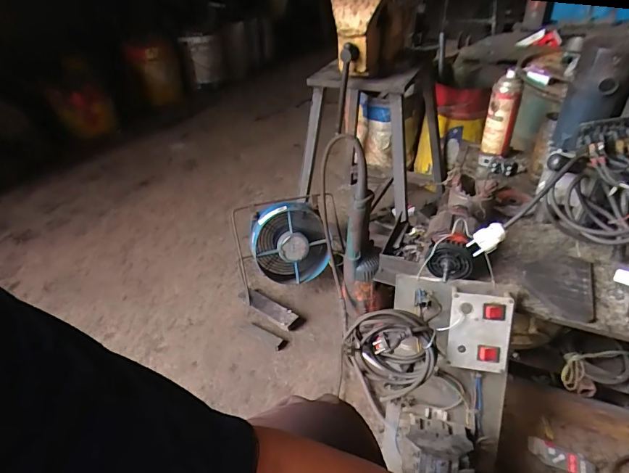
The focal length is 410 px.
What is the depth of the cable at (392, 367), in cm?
67.4
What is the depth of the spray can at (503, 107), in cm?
98.2
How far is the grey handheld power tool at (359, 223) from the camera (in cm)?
89.5
